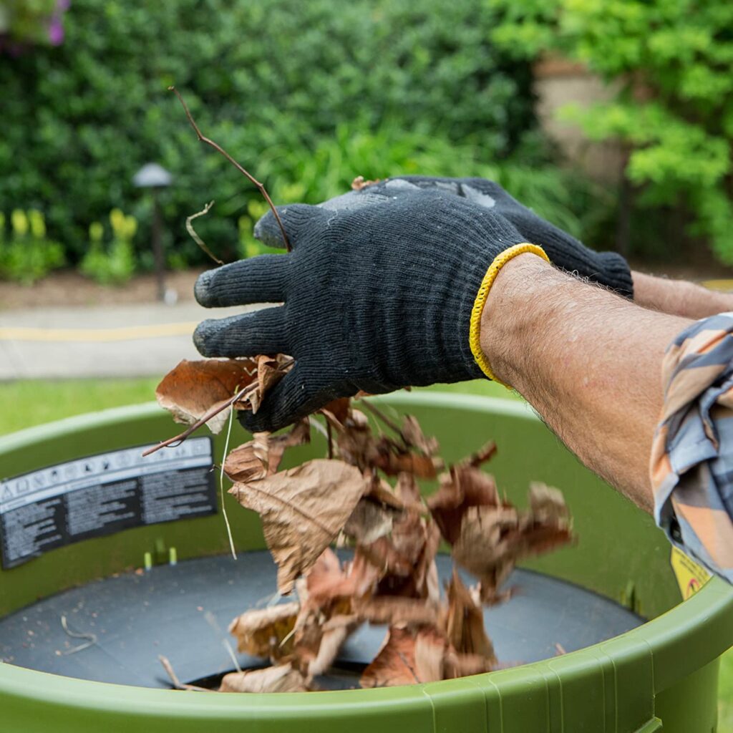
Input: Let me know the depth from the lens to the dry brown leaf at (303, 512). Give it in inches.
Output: 35.8
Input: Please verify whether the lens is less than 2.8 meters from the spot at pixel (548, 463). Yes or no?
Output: Yes
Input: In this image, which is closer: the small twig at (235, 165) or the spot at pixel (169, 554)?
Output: small twig at (235, 165)
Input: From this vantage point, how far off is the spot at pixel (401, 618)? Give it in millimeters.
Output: 978
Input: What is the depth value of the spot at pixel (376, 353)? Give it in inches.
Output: 35.3
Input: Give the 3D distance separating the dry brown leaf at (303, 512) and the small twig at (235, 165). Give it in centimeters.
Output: 23.2
